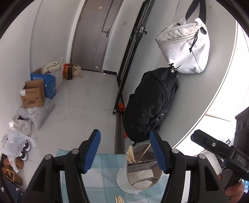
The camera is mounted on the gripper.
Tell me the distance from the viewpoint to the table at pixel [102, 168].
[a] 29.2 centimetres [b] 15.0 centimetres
a
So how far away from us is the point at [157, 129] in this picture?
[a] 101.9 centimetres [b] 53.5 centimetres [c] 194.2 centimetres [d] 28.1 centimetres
b
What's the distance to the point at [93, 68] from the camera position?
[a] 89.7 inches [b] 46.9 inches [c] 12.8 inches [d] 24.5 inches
a
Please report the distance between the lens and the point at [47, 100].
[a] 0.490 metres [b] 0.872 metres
b
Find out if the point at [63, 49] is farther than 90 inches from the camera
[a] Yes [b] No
b
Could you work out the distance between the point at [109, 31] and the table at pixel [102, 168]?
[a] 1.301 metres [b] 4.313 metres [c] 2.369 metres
c
